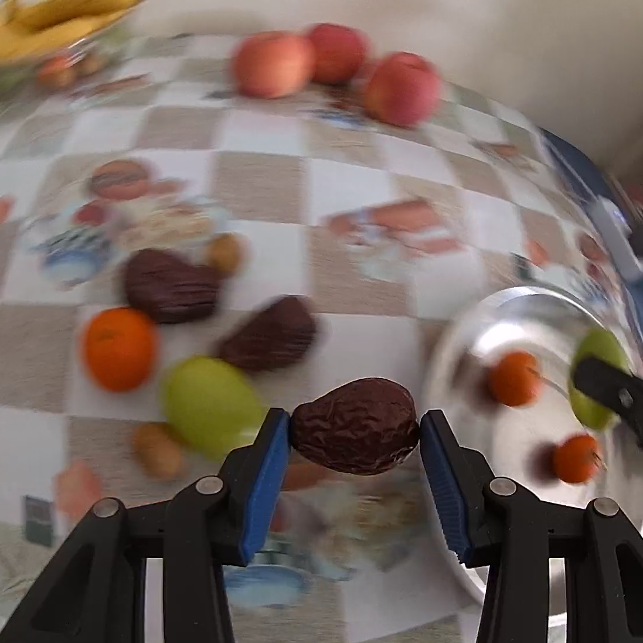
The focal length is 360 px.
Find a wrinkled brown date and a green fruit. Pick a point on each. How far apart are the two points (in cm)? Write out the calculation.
Wrinkled brown date: pixel (360, 429), depth ~ 11.0 cm
Green fruit: pixel (213, 408), depth ~ 13.2 cm
Offset across the image ~ 5.7 cm
Depth offset = 13.2 - 11.0 = 2.2 cm
Straight-line distance = sqrt(offset across the image**2 + depth offset**2) = sqrt(5.7**2 + 2.2**2) = 6.1 cm
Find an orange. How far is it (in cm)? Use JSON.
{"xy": [118, 344], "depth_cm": 12.9}
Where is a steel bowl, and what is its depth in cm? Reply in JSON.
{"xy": [542, 320], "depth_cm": 24.4}
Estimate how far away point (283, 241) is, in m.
0.213
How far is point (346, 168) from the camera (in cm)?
25.3
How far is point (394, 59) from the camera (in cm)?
26.7
